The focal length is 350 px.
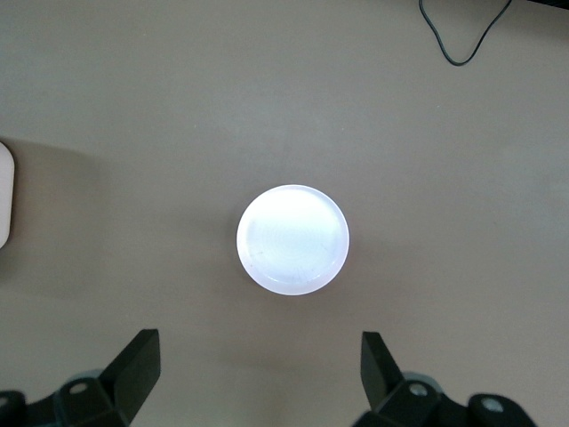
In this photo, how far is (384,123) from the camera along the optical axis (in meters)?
0.560

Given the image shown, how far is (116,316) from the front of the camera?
1.972 feet

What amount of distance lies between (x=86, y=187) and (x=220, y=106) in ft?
0.863

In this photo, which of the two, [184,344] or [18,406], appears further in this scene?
[184,344]

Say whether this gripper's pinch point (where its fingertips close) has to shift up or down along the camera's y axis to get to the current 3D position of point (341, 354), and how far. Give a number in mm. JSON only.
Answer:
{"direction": "down", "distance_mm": 189}

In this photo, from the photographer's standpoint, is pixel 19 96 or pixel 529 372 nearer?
pixel 19 96

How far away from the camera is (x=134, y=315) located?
60.1cm

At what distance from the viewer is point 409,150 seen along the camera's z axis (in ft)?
1.857

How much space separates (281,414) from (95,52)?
696mm

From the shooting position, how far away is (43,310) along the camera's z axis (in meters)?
0.599

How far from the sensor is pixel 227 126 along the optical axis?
1.837 ft

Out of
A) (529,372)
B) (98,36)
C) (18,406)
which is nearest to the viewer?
(18,406)

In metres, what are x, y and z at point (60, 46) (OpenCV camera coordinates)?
(-0.360, -0.268, 0.543)

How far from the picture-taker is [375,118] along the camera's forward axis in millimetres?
559

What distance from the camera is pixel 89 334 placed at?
0.605 metres

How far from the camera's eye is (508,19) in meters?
0.540

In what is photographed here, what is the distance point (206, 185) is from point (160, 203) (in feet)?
0.276

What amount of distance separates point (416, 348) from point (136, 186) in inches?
22.13

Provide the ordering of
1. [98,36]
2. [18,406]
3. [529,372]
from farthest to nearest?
[529,372], [98,36], [18,406]

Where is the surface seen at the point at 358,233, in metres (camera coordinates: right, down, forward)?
(0.122, 0.032, 0.584)

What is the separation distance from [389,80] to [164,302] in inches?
20.92

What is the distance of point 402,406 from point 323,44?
1.816 feet

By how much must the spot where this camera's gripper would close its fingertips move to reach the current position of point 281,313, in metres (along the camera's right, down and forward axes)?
(0.001, 0.113, 0.438)

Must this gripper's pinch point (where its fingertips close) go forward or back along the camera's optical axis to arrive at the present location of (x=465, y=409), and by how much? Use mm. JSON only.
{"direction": "back", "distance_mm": 62}

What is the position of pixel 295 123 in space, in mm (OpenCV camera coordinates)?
(14, -149, 560)

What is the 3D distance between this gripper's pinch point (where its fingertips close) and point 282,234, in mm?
416
